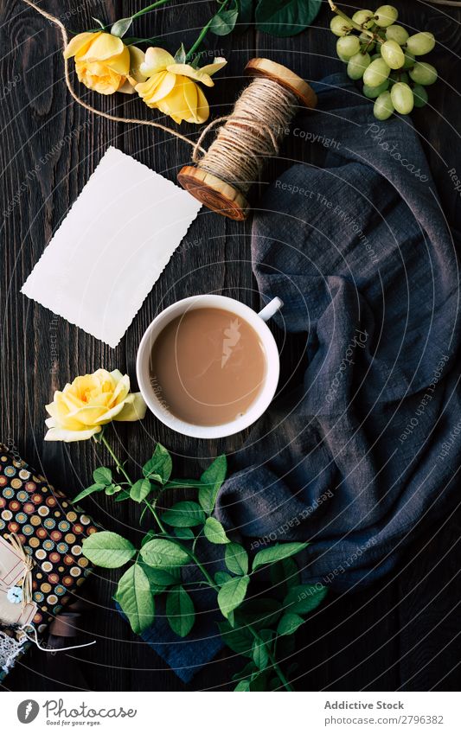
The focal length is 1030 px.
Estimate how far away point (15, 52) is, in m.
0.781
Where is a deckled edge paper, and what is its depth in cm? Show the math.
Location: (111, 246)
Endpoints: (67, 319), (157, 174)
Apparent size = sqrt((157 - 67)^2 + (319 - 174)^2) = 171 px
Real size ≈ 12.9 cm
Distance from the camera = focal length * real size / apparent size = 1030 * 12.9 / 171 = 77.7 cm
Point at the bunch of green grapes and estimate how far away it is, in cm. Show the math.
Location: (385, 59)
Endpoints: (330, 3), (421, 106)
Apparent size = sqrt((421 - 330)^2 + (106 - 3)^2) = 137 px
Real size ≈ 10.0 cm
Distance from the camera = focal length * real size / apparent size = 1030 * 10.0 / 137 = 75.2 cm
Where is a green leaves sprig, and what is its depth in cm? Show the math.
Location: (178, 554)
Endpoints: (93, 473), (289, 647)
Apparent size = sqrt((289 - 93)^2 + (647 - 473)^2) = 262 px
Real size ≈ 19.0 cm
Distance from the camera = focal length * real size / apparent size = 1030 * 19.0 / 262 = 74.7 cm
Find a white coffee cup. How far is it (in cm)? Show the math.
Location: (265, 343)
Endpoints: (150, 407), (281, 305)
Apparent size = sqrt((281 - 150)^2 + (407 - 305)^2) = 166 px
Real size ≈ 11.9 cm
Distance from the camera = focal length * real size / apparent size = 1030 * 11.9 / 166 = 73.8 cm
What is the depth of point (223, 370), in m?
0.748
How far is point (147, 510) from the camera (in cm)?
77.2
